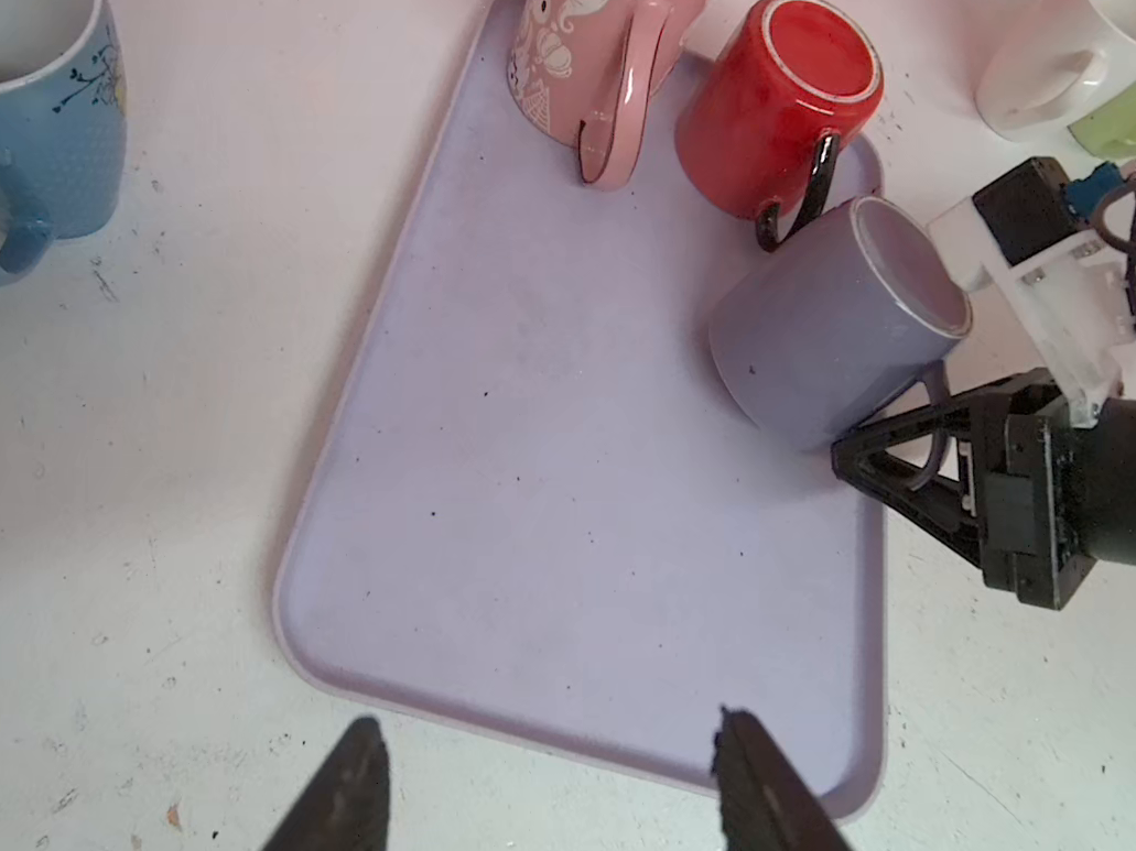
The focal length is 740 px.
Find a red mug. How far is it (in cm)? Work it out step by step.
Location: (777, 104)
Edges: (710, 71), (839, 152)
Size in pixels = √((839 - 710)² + (152 - 71)²) = 152 px
Actual size ≈ 8.0 cm
Distance from the camera = focal length · actual size / size in pixels = 740 · 8.0 / 152 = 38.9 cm
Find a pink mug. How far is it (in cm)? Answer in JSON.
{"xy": [617, 2], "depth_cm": 34.2}
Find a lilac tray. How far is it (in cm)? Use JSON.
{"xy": [521, 437], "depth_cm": 34.3}
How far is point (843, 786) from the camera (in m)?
0.321
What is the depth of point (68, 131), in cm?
25.9
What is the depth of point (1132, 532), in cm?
25.9
